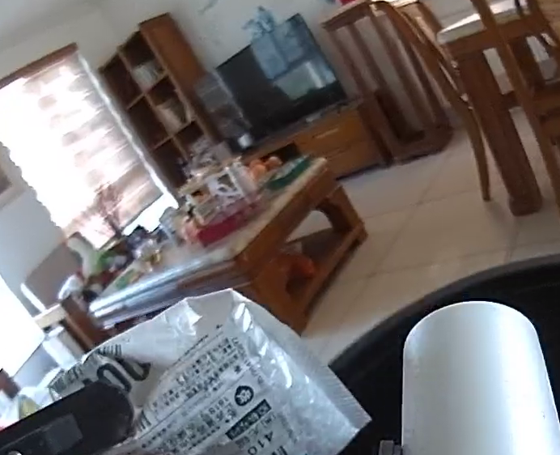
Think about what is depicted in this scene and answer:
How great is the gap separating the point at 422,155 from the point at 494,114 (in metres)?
1.436

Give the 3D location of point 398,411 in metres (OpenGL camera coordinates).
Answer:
(0.070, -0.111, -0.281)

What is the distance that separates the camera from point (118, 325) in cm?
279.4

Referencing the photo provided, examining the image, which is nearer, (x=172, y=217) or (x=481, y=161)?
(x=481, y=161)

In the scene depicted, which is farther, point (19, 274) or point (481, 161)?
point (19, 274)

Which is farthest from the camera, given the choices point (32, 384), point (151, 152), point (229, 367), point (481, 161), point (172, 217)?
point (151, 152)

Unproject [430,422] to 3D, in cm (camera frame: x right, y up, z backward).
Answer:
(3.2, -4.2, -9.9)

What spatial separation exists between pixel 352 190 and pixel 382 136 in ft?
1.396

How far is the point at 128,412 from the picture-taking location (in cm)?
12.9

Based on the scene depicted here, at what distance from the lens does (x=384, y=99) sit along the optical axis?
3.315 m

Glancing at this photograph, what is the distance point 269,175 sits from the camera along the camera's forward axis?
2.342 meters

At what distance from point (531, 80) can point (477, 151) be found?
619 millimetres

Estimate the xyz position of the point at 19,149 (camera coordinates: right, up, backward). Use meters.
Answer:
(-2.213, 0.757, -3.809)

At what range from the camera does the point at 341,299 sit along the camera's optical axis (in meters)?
2.046

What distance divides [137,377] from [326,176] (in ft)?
7.461

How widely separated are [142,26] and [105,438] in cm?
445.2

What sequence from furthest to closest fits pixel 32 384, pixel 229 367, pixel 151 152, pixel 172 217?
pixel 151 152, pixel 32 384, pixel 172 217, pixel 229 367

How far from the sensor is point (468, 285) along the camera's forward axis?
0.273 metres

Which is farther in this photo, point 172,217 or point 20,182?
point 20,182

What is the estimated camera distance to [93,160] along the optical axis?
4270 mm

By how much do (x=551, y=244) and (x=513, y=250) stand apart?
0.476ft

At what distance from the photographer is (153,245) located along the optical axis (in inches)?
104.26

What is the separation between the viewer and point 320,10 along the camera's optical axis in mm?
3538
